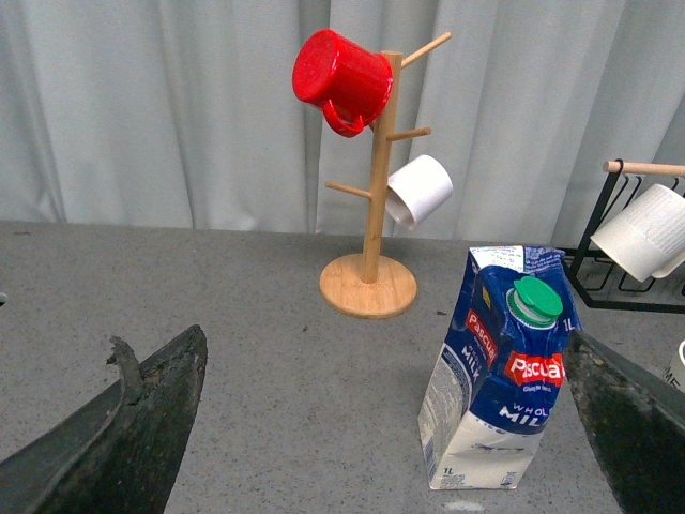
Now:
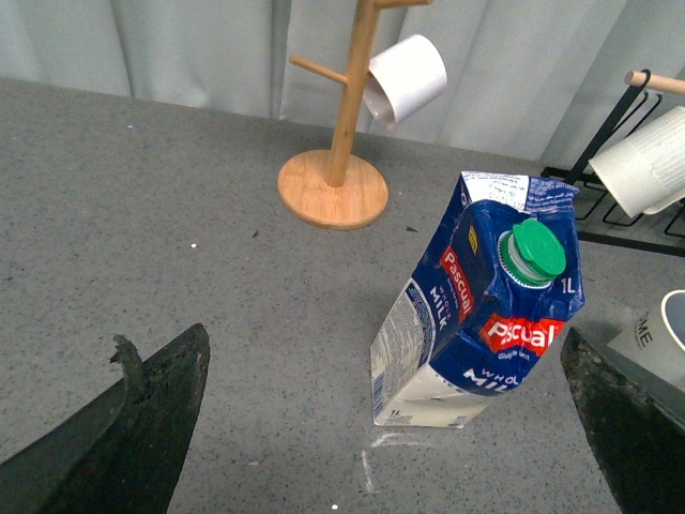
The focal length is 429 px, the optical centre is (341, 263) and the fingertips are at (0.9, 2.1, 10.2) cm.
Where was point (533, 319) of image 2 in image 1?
[546, 355]
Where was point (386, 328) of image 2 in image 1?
[430, 394]
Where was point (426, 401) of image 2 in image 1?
[474, 451]
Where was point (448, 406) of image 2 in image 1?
[496, 459]
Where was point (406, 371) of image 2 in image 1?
[451, 426]
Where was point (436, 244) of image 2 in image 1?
[459, 310]
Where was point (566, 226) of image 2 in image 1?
[559, 279]
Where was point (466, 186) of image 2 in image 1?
[474, 258]
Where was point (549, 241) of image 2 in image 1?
[545, 290]
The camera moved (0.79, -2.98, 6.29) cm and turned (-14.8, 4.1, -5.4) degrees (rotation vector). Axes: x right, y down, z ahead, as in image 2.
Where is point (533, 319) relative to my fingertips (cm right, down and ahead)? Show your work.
Same point in image 1: (546, 355)
Lens distortion: small
With the camera's turn undone = (546, 355) rotated by (14.8, -4.1, 5.4) degrees = (501, 258)
Parallax in y = 258 - 319 = -61 px
Pixels from centre = 258 - 263 = -5 px
Depth = (focal length × move down - pixels from centre × move ahead) / parallax = (429 × (-2.98) - (-5) × 6.29) / (-61) = (-1278.42 - (-31.45)) / (-61) = -1246.97 / (-61) = 20.4 cm
Right of the camera = (x - centre x) × depth / focal length = (533 - 341) × 20.4 / 429 = 9.1 cm
Down from the camera = (y - centre y) × depth / focal length = (319 - 263) × 20.4 / 429 = 2.7 cm
From the fingertips = (right, down, depth) - fingertips = (9.1, 2.7, 20.4) - (0.9, 2.1, 10.2) = (8.2, 0.6, 10.2) cm
Between the fingers? no
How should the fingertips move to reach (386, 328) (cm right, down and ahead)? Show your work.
Same point in image 1: (430, 394)
Lens distortion: small
With the camera's turn undone = (430, 394) rotated by (14.8, -4.1, 5.4) degrees = (388, 285)
Parallax in y = 285 - 328 = -43 px
Pixels from centre = 285 - 263 = 22 px
Depth = (focal length × move down - pixels from centre × move ahead) / parallax = (429 × (-2.98) - 22 × 6.29) / (-43) = (-1278.42 - 138.38) / (-43) = -1416.8 / (-43) = 32.9 cm
Right of the camera = (x - centre x) × depth / focal length = (386 - 341) × 32.9 / 429 = 3.5 cm
Down from the camera = (y - centre y) × depth / focal length = (328 - 263) × 32.9 / 429 = 5.0 cm
From the fingertips = (right, down, depth) - fingertips = (3.5, 5.0, 32.9) - (0.9, 2.1, 10.2) = (2.6, 2.9, 22.7) cm
Between the fingers? no
